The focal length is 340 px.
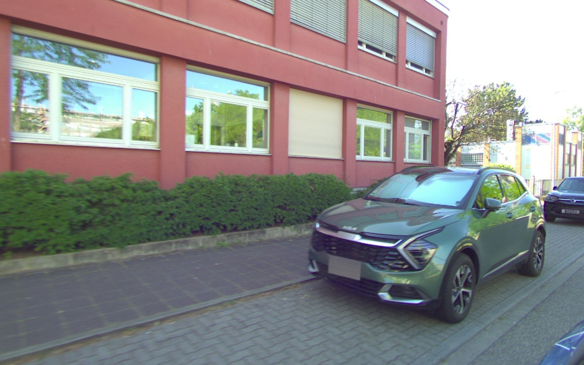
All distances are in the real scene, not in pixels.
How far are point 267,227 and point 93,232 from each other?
3195mm

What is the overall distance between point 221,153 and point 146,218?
312cm

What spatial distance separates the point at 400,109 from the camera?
13113 millimetres

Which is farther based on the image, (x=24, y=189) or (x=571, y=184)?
(x=571, y=184)

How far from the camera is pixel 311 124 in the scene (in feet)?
33.8

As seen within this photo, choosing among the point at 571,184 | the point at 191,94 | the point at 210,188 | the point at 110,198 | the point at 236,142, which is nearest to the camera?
the point at 110,198

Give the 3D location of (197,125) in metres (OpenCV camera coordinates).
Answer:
(-3.60, -2.08, 12.92)

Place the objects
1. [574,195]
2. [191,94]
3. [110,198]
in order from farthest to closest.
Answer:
[574,195], [191,94], [110,198]

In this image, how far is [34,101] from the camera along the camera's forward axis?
1057cm

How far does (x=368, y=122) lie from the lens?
40.0ft

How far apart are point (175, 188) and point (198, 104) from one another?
24.6 ft

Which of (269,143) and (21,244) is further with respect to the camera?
(269,143)

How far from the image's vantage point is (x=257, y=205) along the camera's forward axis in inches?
269

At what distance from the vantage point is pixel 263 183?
284 inches

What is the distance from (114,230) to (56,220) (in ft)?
2.55

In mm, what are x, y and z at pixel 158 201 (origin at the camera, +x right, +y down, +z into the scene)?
(-2270, 304, 5783)

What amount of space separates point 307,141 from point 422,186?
5.98m

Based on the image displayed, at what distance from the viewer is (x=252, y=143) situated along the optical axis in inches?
354

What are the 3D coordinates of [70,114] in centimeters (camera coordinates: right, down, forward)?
(-717, -212, 1096)

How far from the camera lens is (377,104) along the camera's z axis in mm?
12312

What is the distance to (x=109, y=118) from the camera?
457 inches

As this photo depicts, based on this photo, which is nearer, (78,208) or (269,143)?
(78,208)

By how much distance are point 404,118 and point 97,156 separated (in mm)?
10801
